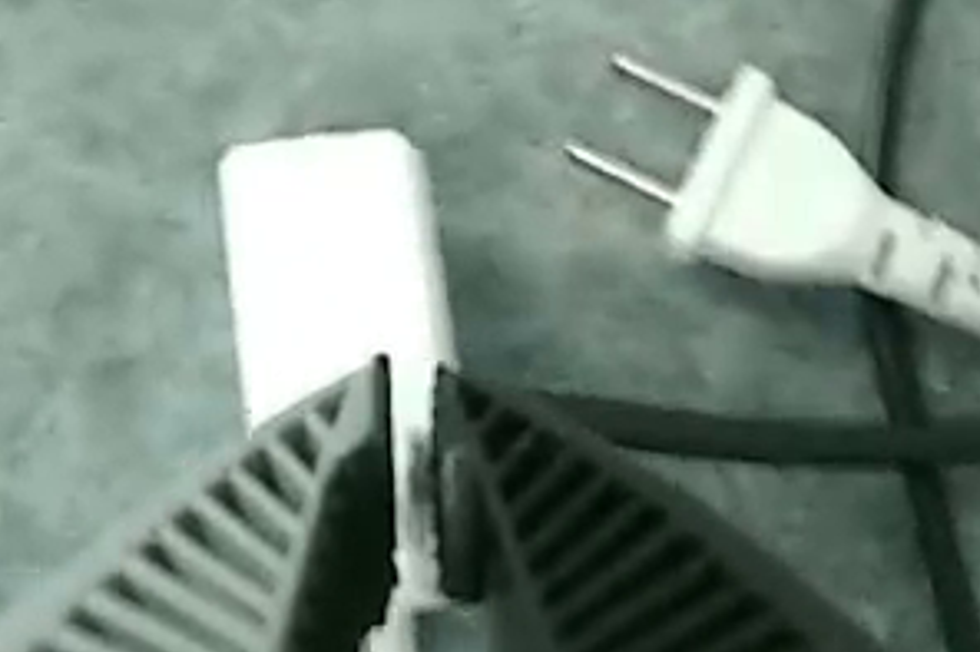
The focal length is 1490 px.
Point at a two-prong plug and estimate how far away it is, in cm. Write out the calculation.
Position in the image: (773, 206)
Edge pixels: (741, 272), (840, 144)
Apparent size = √((840 - 741)² + (272 - 144)²) = 162 px
Real size ≈ 2.0 cm
Distance from the camera = focal length · real size / apparent size = 1490 · 2.0 / 162 = 18.4 cm
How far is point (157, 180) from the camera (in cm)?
18.8
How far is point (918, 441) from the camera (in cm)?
17.1
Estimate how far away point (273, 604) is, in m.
0.095
